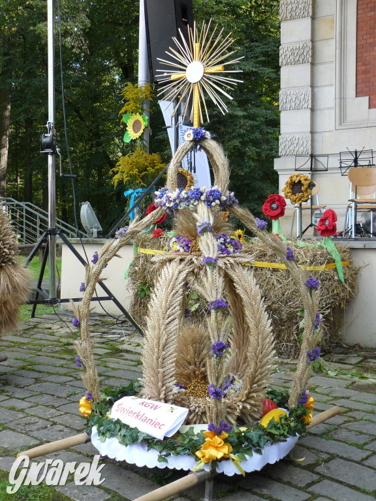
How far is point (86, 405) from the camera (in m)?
3.18
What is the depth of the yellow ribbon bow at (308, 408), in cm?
320.6
